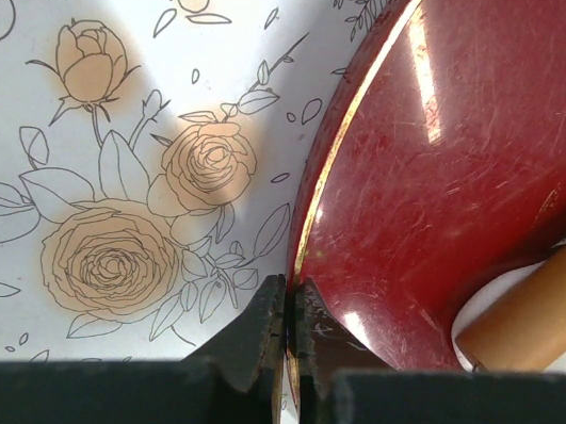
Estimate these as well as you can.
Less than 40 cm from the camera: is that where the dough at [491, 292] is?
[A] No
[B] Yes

[B]

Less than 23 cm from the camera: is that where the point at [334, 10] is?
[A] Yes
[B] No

[A]

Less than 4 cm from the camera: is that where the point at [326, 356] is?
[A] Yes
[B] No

[B]

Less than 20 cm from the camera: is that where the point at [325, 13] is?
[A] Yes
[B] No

[A]

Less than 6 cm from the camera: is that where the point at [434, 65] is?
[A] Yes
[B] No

[B]

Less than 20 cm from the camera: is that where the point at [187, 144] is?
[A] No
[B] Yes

[B]

